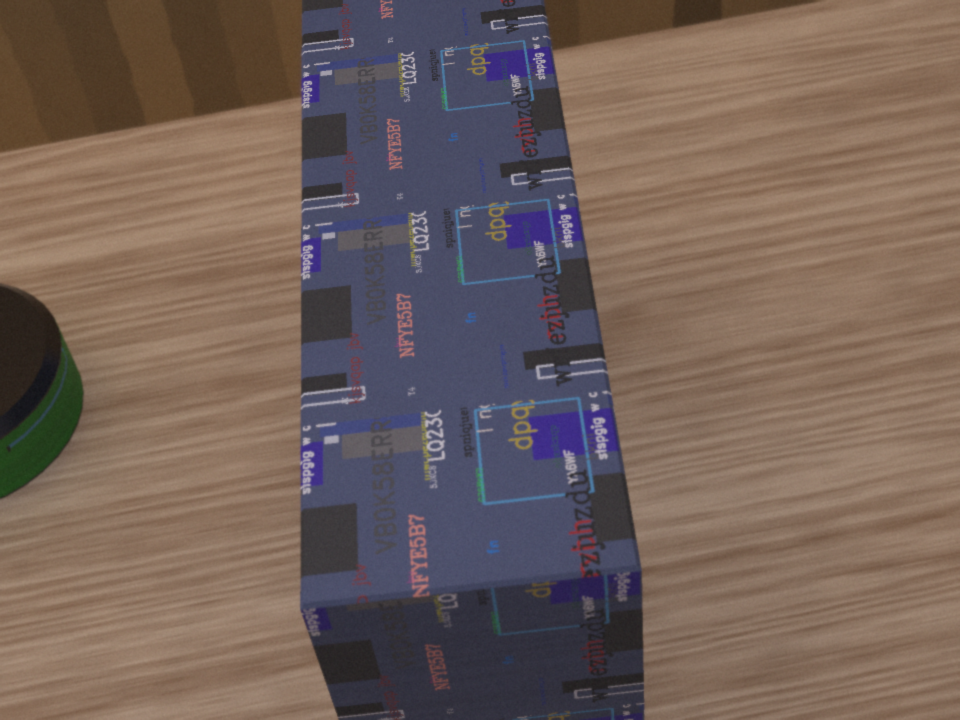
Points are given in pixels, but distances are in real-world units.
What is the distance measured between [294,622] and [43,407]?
0.117 meters

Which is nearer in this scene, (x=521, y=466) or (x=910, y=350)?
(x=521, y=466)

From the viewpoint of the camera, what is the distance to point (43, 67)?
2.621ft

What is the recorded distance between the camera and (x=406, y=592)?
24.8 cm

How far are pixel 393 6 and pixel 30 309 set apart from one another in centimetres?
23.7

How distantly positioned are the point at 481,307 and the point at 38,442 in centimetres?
27.7

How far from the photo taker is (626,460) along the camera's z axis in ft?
1.673

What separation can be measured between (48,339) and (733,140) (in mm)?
279

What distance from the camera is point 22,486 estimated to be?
521mm

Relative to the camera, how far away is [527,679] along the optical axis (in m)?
0.272

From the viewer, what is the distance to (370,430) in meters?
0.271

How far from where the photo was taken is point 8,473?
1.683ft

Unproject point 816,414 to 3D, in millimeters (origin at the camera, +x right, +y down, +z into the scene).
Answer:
(115, 19, 515)

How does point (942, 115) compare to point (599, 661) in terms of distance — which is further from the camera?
point (942, 115)

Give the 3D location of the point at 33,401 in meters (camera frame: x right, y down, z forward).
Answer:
(-0.151, 0.014, 0.509)

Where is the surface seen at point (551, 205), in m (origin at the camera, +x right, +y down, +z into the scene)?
(0.014, -0.031, 0.304)

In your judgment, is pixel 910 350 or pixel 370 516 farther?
pixel 910 350

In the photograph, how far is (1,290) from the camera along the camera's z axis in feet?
1.774

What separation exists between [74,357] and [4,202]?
9.9 centimetres

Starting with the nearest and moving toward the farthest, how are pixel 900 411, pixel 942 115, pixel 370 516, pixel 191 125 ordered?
1. pixel 370 516
2. pixel 900 411
3. pixel 942 115
4. pixel 191 125

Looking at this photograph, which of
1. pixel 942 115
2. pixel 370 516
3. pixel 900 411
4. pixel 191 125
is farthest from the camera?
pixel 191 125

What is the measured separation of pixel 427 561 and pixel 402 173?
96mm

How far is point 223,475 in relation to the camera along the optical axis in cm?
52.2
